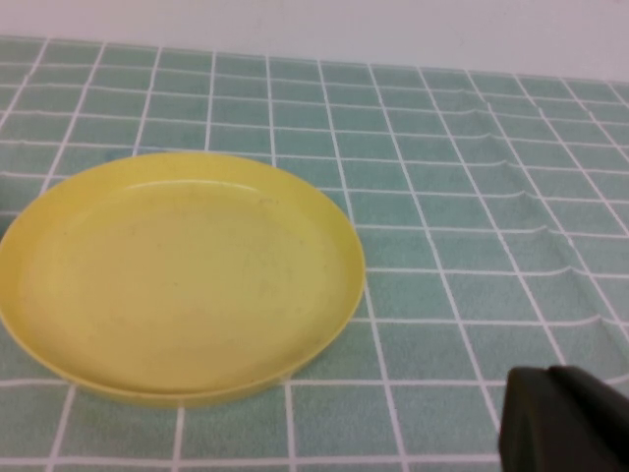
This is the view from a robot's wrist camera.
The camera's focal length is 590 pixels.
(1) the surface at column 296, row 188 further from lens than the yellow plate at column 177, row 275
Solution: Yes
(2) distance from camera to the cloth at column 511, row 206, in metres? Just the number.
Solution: 0.416
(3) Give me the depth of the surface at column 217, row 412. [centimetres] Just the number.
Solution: 26.5
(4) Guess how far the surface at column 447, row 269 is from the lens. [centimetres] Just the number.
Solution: 35.8
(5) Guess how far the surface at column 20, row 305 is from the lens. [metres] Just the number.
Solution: 0.289
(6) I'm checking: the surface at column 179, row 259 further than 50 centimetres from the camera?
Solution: No
